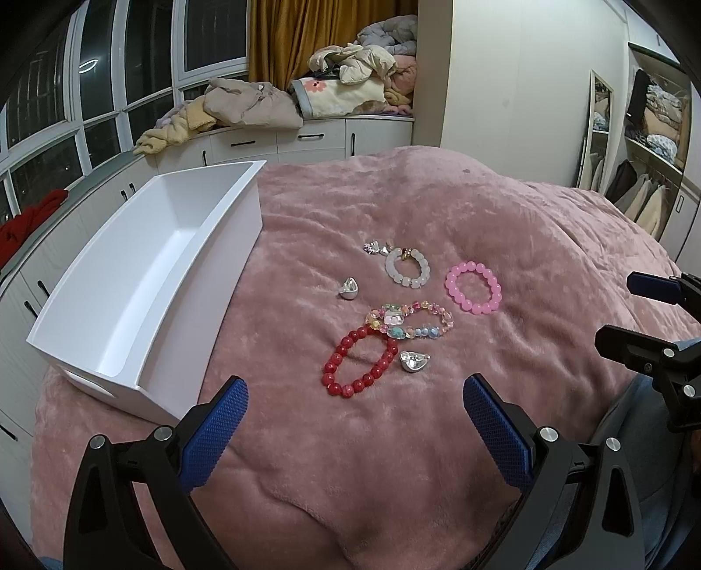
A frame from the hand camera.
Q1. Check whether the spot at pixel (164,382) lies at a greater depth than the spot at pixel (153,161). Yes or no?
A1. no

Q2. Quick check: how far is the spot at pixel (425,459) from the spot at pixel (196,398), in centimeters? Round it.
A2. 19

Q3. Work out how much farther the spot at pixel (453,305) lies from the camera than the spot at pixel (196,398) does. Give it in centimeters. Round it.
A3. 9

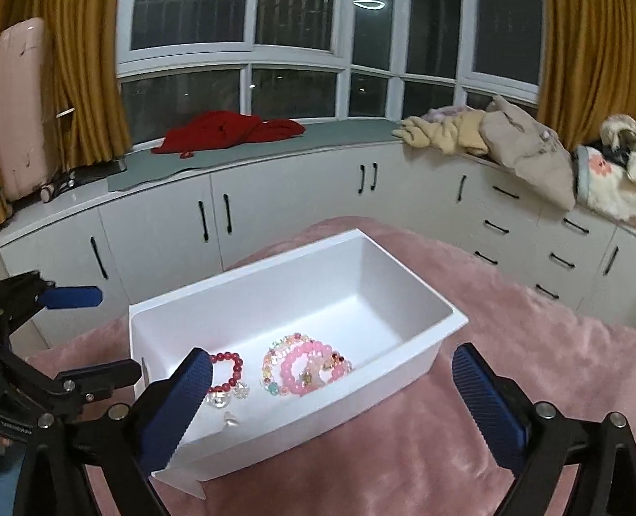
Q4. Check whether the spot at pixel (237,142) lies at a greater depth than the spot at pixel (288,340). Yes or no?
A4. yes

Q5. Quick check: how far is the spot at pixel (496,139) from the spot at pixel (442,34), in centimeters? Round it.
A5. 121

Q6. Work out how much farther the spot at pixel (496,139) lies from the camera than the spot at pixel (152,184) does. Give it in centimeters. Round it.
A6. 30

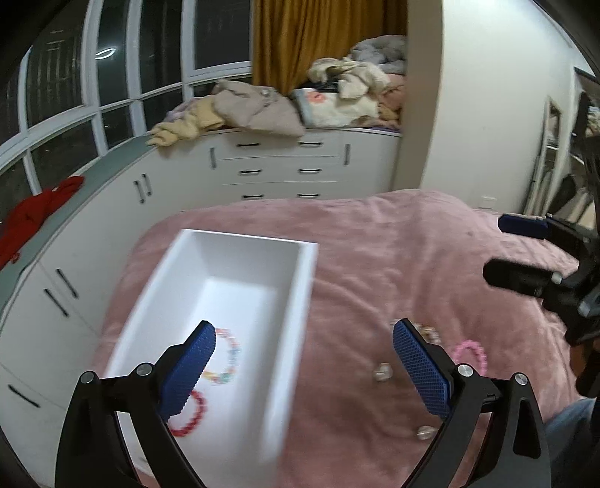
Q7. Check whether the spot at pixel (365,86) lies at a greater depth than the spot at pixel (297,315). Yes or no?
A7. yes

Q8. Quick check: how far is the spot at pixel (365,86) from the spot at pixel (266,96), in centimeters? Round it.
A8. 56

